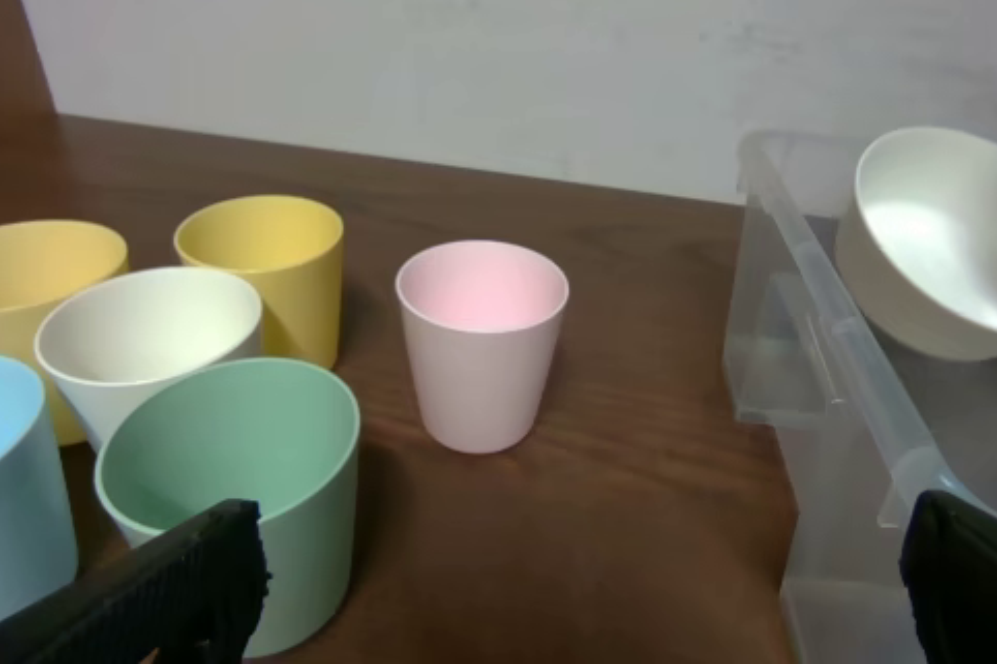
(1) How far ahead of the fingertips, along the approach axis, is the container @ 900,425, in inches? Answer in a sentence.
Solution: To be level with the container @ 900,425, the gripper must still advance 2.6 inches.
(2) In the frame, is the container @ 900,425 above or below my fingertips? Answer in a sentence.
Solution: In the frame, the container @ 900,425 is above the fingertips.
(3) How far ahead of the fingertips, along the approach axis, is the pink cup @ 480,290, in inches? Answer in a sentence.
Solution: To be level with the pink cup @ 480,290, the gripper must still advance 9.3 inches.
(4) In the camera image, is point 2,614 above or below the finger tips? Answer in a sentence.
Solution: Point 2,614 appears below the finger tips in the camera image.
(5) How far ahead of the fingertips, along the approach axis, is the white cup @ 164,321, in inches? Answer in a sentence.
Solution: To be level with the white cup @ 164,321, the gripper must still advance 7.3 inches.
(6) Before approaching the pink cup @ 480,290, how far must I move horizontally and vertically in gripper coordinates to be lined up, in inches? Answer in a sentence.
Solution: The alignment correction needed for the pink cup @ 480,290 in the gripper's frame is 1.8 inches to the left and 3.0 inches down.
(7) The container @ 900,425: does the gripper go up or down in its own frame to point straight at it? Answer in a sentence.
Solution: In the end effector's frame, the vertical direction toward the container @ 900,425 is down.
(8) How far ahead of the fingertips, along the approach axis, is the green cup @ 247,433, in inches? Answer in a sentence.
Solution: To be level with the green cup @ 247,433, the gripper must still advance 5.3 inches.
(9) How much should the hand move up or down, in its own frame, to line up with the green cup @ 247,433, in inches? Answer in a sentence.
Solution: The gripper's vertical error to the green cup @ 247,433, expressed in its own frame, is 3.4 inches down.
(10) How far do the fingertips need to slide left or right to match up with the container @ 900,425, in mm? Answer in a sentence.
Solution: The left-right offset of the container @ 900,425 with respect to the end effector is 84 millimetres to the right.
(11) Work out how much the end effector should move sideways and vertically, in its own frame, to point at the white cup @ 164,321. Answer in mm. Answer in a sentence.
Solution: The sideways and vertical offset from the gripper's axis to the white cup @ 164,321 is 178 millimetres to the left and 67 millimetres down.
